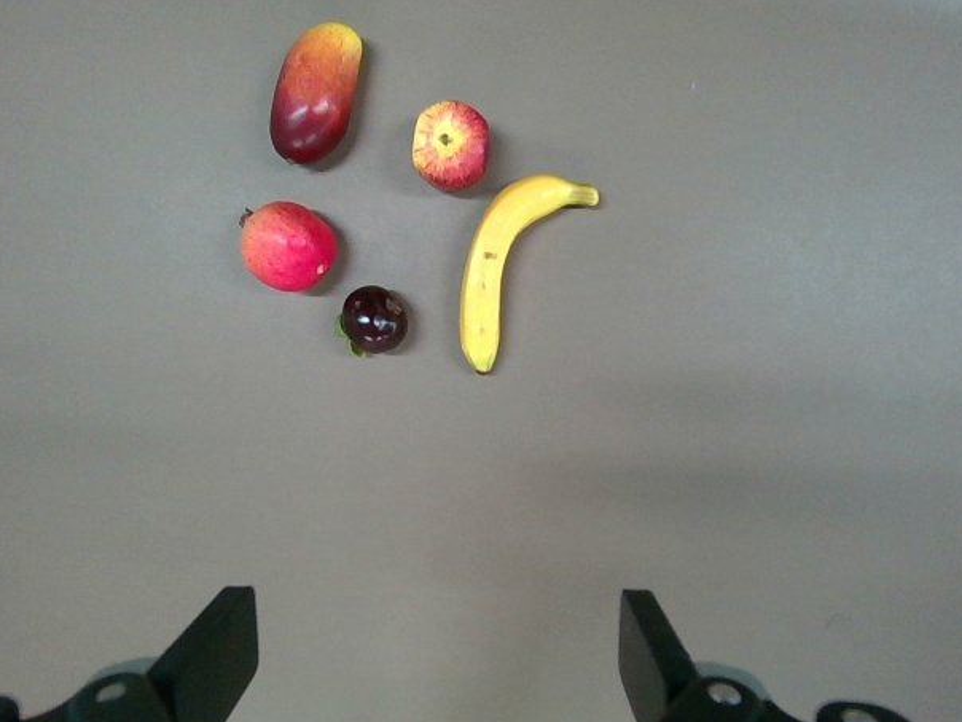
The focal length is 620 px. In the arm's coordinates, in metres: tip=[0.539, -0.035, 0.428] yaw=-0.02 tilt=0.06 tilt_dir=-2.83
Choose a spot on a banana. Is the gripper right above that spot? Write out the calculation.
Banana: pixel (529, 198)
Going straight down, the gripper lands at: (490, 404)
Gap right in the picture ≈ 0.037 m
Gap up in the picture ≈ 0.185 m
Picture right, in the arm's axes = (cos(yaw), sin(yaw)) = (cos(-0.02), sin(-0.02)) = (1.000, -0.020)
Picture up, in the arm's axes = (-sin(yaw), cos(yaw)) = (0.020, 1.000)
Move = gap right * picture right + gap up * picture up = 0.037 * (1.000, -0.020) + 0.185 * (0.020, 1.000) = (0.041, 0.184) m
New position = tip + move = (0.539, -0.035) + (0.041, 0.184) = (0.580, 0.149) m
Length of the move = sqrt(0.041^2 + 0.184^2) = 0.189 m
Lined up (within 0.02 m)? 0.189 >= 0.02, so no
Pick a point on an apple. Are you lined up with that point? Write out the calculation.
Apple: pixel (451, 129)
Going straight down, the gripper lands at: (490, 404)
Gap right in the picture ≈ -0.027 m
Gap up in the picture ≈ 0.236 m
Picture right, in the arm's axes = (cos(yaw), sin(yaw)) = (cos(-0.02), sin(-0.02)) = (1.000, -0.020)
Picture up, in the arm's axes = (-sin(yaw), cos(yaw)) = (0.020, 1.000)
Move = gap right * picture right + gap up * picture up = -0.027 * (1.000, -0.020) + 0.236 * (0.020, 1.000) = (-0.022, 0.237) m
New position = tip + move = (0.539, -0.035) + (-0.022, 0.237) = (0.517, 0.202) m
Length of the move = sqrt((-0.022)^2 + 0.237^2) = 0.238 m
Lined up (within 0.02 m)? 0.238 >= 0.02, so no
